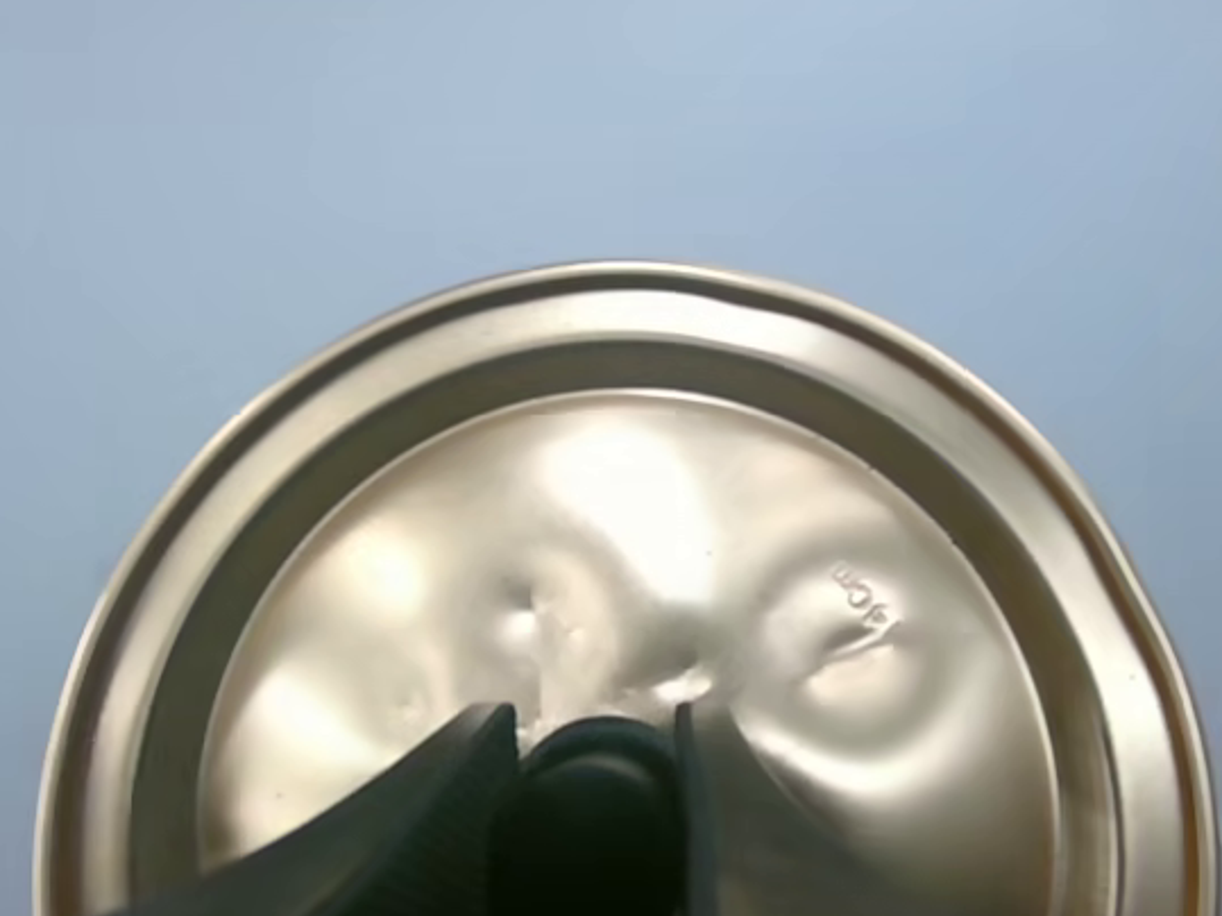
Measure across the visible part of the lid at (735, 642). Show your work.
Actual span ≈ 16.8 cm
Edge pixels: (121, 567), (1190, 699)
Apparent span = √((1190 - 121)² + (699 - 567)²) = 1077 px
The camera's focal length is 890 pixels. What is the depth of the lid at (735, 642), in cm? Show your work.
Depth = focal length · actual span / apparent span = 890 · 16.8 / 1077 = 13.9 cm
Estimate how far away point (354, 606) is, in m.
0.14
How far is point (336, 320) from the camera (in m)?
0.19
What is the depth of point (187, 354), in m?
0.19
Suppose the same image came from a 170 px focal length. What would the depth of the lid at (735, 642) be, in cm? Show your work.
Depth = focal length · actual span / apparent span = 170 · 16.8 / 1077 = 2.7 cm
